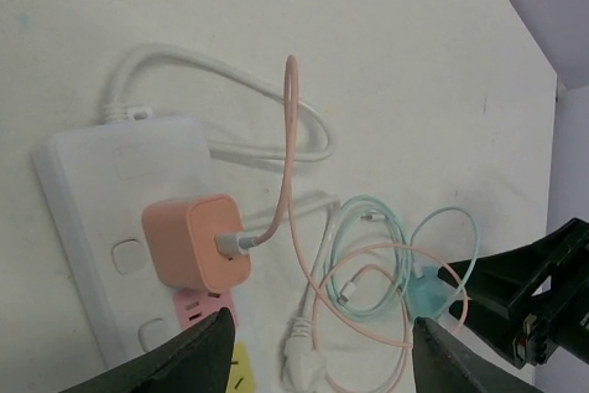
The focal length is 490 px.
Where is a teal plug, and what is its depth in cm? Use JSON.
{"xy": [426, 291], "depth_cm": 45.1}
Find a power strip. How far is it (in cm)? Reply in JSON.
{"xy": [102, 171], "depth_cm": 21.8}
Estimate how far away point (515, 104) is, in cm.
65.7
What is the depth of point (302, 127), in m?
0.362
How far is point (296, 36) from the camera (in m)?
0.353
